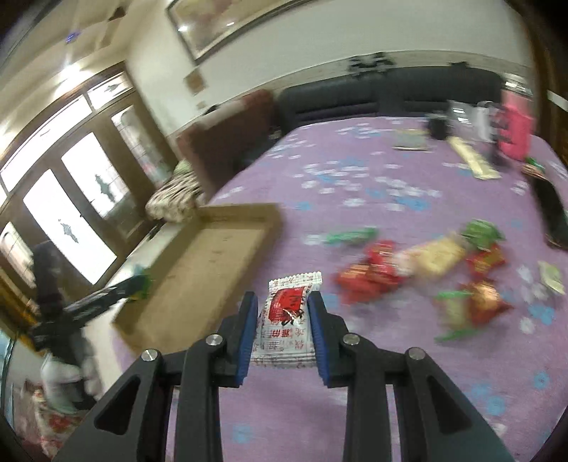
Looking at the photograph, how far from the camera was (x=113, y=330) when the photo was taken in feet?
1.044

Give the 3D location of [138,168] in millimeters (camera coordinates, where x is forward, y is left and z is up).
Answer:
(2537, 2104, 1046)

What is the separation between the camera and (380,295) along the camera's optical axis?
0.698ft

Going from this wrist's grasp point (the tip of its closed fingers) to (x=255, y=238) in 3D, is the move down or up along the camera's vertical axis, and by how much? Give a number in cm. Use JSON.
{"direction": "up", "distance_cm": 4.0}

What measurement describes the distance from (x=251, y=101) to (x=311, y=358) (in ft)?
6.068

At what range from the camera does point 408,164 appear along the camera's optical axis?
0.349 meters

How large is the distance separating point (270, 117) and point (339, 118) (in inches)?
26.01

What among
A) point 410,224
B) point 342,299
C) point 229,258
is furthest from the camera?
point 229,258

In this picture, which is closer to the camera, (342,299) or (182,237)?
(342,299)

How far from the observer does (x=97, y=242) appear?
2158mm

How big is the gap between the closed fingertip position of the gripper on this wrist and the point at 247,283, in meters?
0.160

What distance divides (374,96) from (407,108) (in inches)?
9.07

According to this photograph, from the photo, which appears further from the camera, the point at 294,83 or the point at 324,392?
the point at 294,83

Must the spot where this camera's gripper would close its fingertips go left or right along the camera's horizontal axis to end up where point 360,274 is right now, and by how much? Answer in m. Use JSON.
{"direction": "right", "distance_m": 0.077}

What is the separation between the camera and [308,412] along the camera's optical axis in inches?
5.96

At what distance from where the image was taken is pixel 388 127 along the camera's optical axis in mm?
492

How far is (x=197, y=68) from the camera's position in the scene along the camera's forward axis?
1.724 meters

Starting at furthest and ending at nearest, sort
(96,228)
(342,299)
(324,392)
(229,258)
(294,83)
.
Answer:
(96,228), (294,83), (229,258), (342,299), (324,392)

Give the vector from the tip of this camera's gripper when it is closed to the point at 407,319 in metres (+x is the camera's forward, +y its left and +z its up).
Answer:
(0.051, -0.122, -0.042)

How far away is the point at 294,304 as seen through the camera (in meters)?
0.112

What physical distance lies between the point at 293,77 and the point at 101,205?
9.155ft

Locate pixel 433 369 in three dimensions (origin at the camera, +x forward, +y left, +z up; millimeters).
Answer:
(53, -53, -46)

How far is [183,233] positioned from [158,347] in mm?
233

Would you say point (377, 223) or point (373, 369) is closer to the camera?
point (373, 369)

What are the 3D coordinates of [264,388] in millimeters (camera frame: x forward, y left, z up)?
(182, 19, -148)

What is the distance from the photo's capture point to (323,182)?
40.6 cm

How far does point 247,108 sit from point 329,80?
66.8 cm
